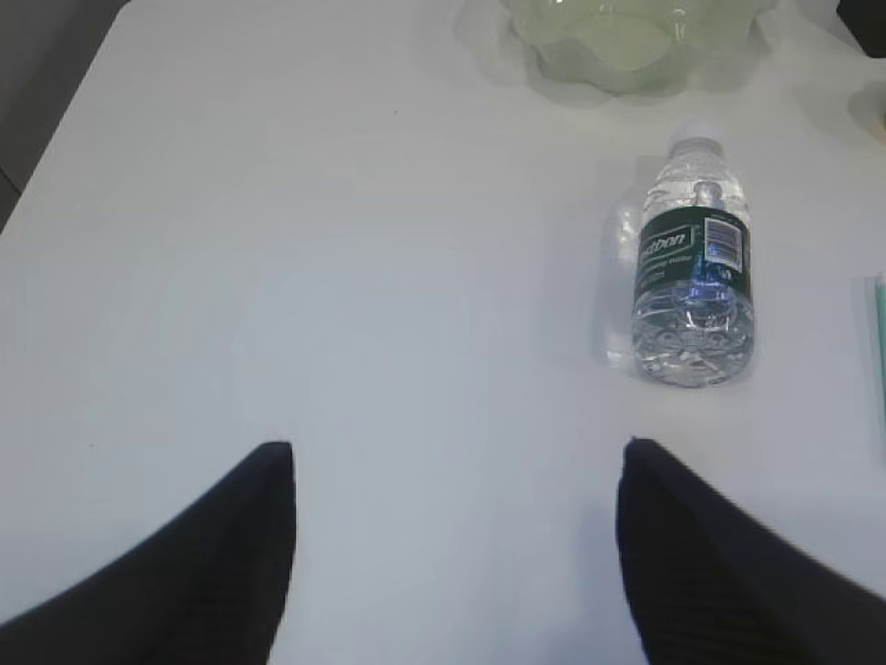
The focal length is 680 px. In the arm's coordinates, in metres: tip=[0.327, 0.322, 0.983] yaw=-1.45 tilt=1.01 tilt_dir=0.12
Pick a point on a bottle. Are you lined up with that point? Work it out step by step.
Bottle: pixel (694, 304)
Spot straight below the gripper: below the image
Gap right in the image ≈ 0.120 m
Gap up in the image ≈ 0.160 m
Image right, in the arm's axes = (cos(yaw), sin(yaw)) = (cos(-1.45), sin(-1.45)) = (0.121, -0.993)
Image up, in the arm's axes = (-sin(yaw), cos(yaw)) = (0.993, 0.121)
Move = gap right × image right + gap up × image up = 0.120 × (0.121, -0.993) + 0.160 × (0.993, 0.121) = (0.173, -0.100) m
Target = tip + move = (0.327, 0.322) + (0.173, -0.100) = (0.500, 0.222) m
Distance to move = √(0.173² + (-0.100)²) = 0.200 m
Lined up (within 0.02 m)? 0.200 ≥ 0.02, so no
